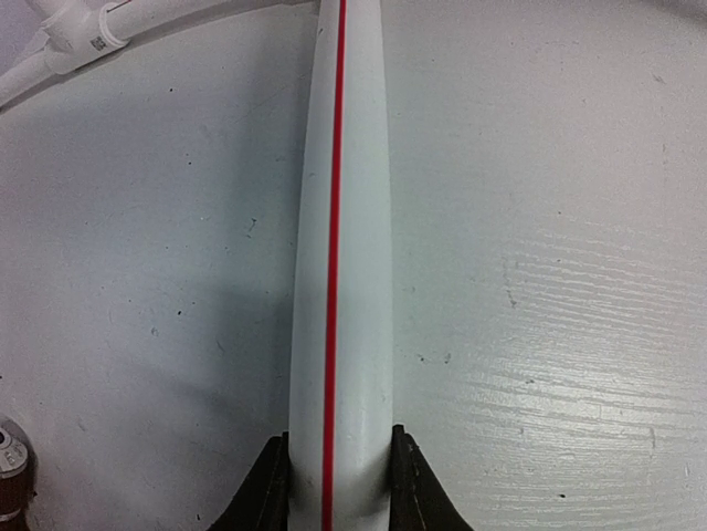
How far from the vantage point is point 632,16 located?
130 mm

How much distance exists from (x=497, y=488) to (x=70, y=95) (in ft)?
1.00

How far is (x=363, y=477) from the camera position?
0.07 meters

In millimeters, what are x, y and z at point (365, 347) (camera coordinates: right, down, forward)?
(5, 21, 88)

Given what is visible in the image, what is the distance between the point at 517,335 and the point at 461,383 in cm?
2.1

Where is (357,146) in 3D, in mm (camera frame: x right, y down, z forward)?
(4, -33, 108)

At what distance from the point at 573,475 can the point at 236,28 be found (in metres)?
0.24

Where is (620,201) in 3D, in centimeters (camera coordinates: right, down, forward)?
(9.4, -1.9, 10.4)

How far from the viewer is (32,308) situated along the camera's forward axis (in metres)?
0.14

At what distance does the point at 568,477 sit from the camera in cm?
8.2

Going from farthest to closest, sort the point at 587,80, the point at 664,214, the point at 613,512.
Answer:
the point at 587,80
the point at 664,214
the point at 613,512

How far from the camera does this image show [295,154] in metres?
0.13

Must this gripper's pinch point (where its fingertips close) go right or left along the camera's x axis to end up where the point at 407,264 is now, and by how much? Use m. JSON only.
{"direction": "right", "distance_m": 0.018}

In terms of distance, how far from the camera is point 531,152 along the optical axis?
115 mm

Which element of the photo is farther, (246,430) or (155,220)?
(155,220)

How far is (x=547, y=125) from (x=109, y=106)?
21.6 cm

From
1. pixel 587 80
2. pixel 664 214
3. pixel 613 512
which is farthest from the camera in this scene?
pixel 587 80

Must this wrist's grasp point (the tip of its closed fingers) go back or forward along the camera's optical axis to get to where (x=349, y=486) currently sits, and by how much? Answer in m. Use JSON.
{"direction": "back", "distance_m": 0.020}

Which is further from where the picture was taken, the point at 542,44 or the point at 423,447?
the point at 542,44

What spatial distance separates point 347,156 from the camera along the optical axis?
0.11 m

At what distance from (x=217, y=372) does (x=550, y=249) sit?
0.364 ft

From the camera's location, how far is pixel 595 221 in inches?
4.08

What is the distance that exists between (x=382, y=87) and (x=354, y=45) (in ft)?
0.07

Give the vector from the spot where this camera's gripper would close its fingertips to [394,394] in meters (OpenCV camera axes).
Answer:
(0.014, -0.014, 0.006)

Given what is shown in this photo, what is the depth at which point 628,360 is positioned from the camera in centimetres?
8.8

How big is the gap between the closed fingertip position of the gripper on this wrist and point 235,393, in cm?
3.8

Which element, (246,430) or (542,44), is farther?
(542,44)
